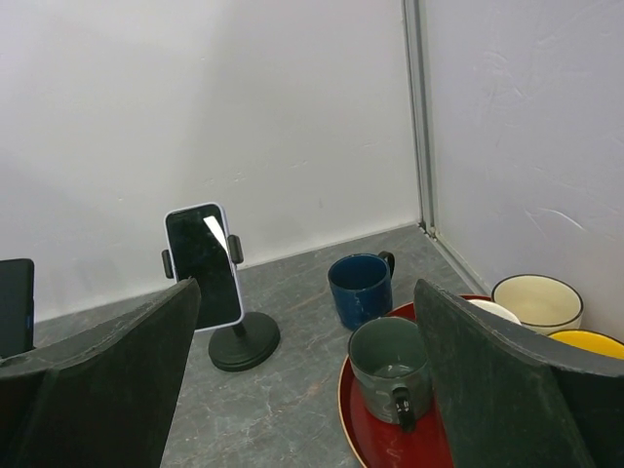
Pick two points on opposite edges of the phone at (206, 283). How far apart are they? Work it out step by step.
Real span ≈ 14.7 cm
Edge pixels: (192, 207), (215, 328)
Span in the image = √((215 - 192)² + (328 - 207)²) = 123 px
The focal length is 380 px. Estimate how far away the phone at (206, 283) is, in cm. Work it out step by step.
Depth = focal length · real span / span in the image = 380 · 14.7 / 123 = 45.4 cm
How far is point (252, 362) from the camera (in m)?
0.544
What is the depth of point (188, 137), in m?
0.687
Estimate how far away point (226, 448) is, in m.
0.448
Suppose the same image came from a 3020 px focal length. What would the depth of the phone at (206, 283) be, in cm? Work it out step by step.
Depth = focal length · real span / span in the image = 3020 · 14.7 / 123 = 360.9 cm
